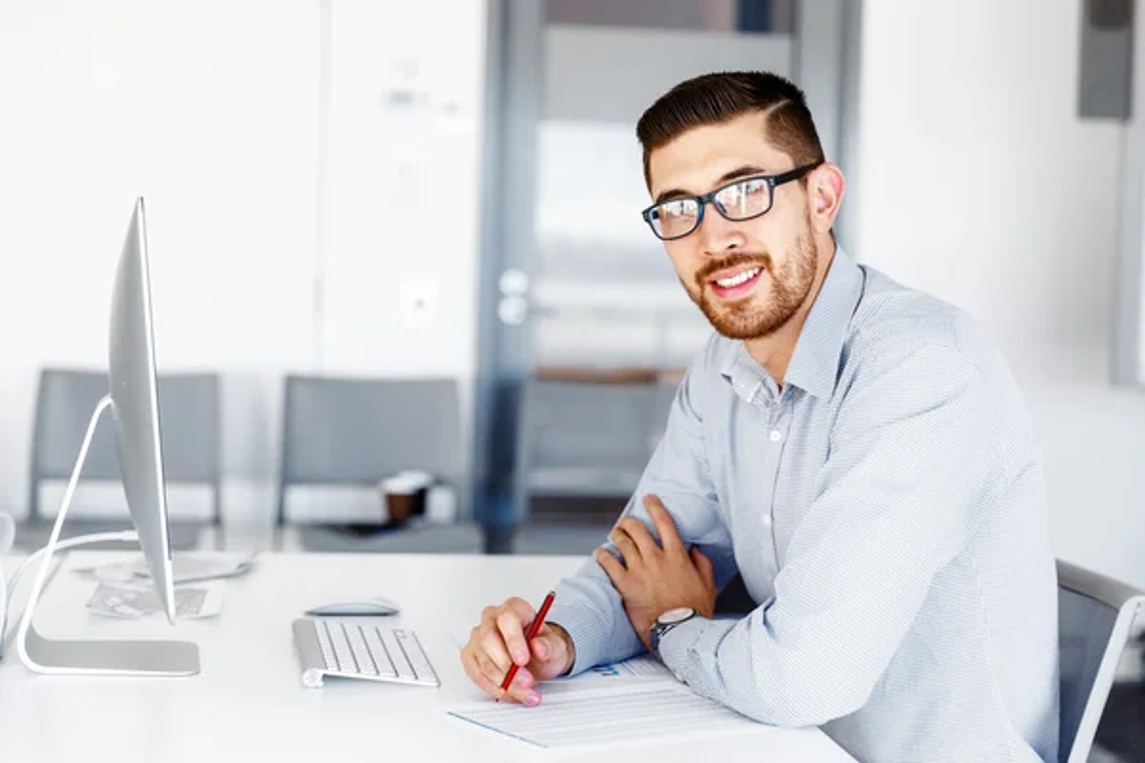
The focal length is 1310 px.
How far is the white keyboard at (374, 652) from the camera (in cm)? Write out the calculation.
Endpoints: (295, 653), (425, 653)
Physical span ≈ 15.1 cm
Span in the image = 425 - 295 = 130 px
Distance = focal length · physical span / span in the image = 1310 · 15.1 / 130 = 152.2 cm
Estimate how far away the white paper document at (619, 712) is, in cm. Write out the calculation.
Endpoints: (449, 710), (754, 726)
Physical span ≈ 31.7 cm
Span in the image = √((754 - 449)² + (726 - 710)²) = 305 px
Distance = focal length · physical span / span in the image = 1310 · 31.7 / 305 = 136.2 cm
